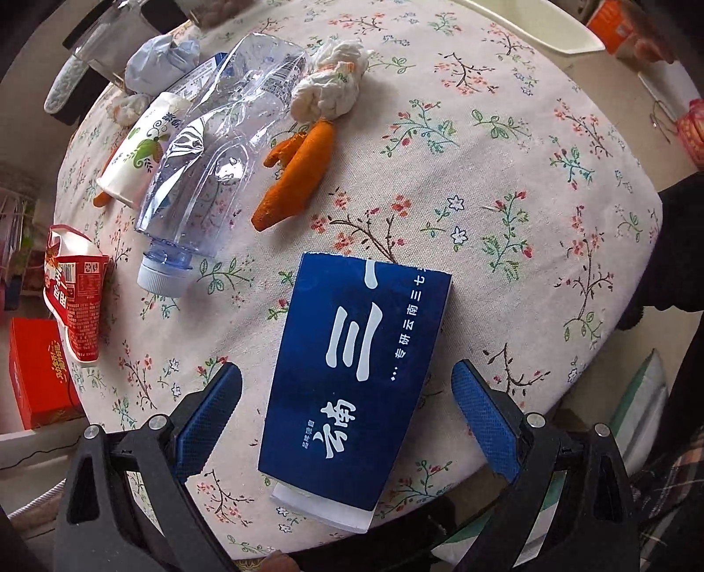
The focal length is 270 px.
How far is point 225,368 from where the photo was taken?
100mm

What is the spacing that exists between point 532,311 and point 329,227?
0.117m

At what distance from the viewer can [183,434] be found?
6.2 cm

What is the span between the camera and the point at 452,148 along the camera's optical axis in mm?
132

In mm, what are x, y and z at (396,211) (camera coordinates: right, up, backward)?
(26, 41, -135)

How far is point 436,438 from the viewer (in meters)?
0.123

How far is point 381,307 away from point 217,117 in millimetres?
134

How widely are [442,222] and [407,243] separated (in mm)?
22

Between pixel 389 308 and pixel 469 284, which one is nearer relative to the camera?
pixel 389 308

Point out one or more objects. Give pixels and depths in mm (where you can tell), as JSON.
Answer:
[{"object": "crushed clear bottle", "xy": [216, 145]}, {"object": "red packet", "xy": [71, 290]}, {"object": "paper cup", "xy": [140, 150], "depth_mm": 114}, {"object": "dark blue box", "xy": [356, 378], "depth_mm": 93}, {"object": "tissue wad", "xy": [330, 87], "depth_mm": 118}]

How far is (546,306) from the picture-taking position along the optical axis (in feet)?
0.384

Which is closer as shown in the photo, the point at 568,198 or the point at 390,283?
the point at 390,283

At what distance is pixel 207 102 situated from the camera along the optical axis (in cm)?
11.2

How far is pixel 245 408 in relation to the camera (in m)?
0.140

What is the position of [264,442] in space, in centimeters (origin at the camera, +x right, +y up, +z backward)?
(-3.5, -6.4, -9.9)

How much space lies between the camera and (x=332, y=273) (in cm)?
9.7
